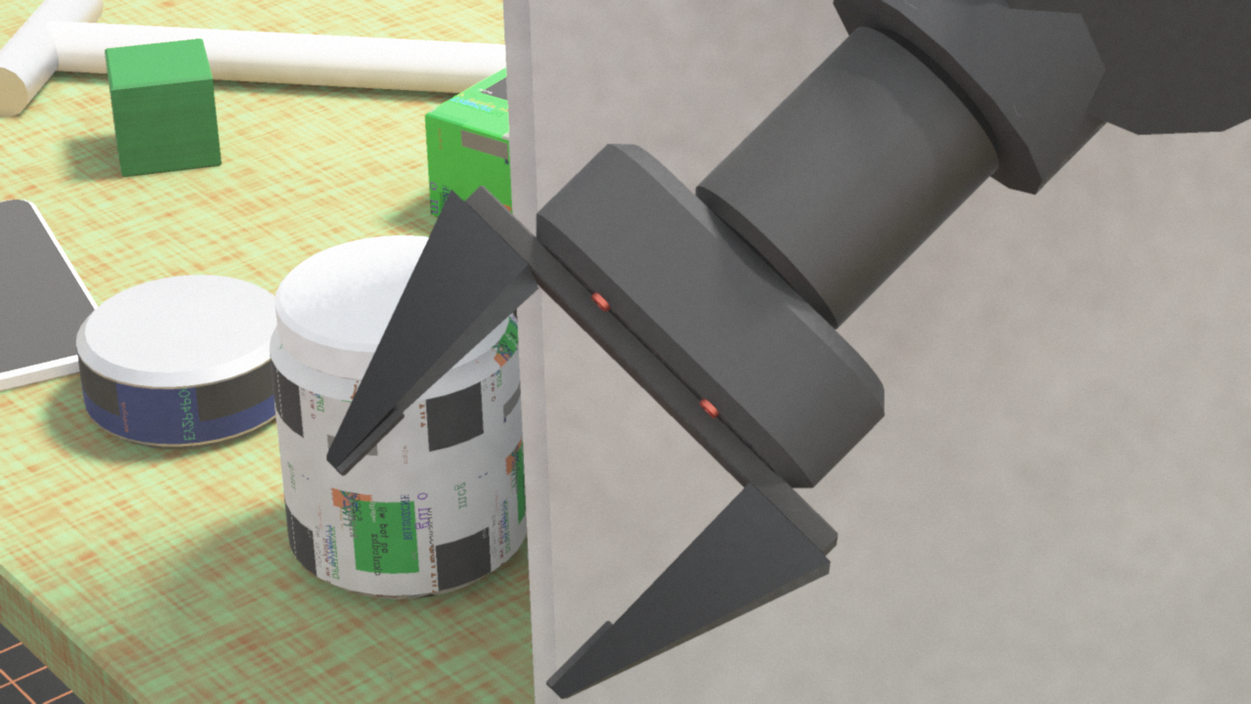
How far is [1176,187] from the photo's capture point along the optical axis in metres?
0.738

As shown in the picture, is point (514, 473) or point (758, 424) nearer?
point (758, 424)

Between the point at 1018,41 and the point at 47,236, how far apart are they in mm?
691

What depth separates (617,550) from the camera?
32.20 inches

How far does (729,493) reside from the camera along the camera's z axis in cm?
80.3

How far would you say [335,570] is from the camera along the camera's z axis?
3.128 feet

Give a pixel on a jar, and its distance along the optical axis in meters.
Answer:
(425,470), 0.926 meters

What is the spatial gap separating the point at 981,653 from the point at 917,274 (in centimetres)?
13.4

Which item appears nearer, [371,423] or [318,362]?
[371,423]

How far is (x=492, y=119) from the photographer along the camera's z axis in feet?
3.869

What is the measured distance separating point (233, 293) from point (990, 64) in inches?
21.79

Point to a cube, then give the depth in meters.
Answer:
(163, 107), 1.237 meters

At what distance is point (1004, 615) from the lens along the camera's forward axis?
816mm

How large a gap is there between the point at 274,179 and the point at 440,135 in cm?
10.2

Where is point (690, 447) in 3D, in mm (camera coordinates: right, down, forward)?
(19, 28, 796)

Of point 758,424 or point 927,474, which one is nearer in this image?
point 758,424

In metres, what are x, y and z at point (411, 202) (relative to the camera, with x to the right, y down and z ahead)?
(-0.097, -0.068, 1.224)

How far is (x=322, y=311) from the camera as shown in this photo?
92.5cm

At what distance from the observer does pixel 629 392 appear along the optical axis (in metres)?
0.789
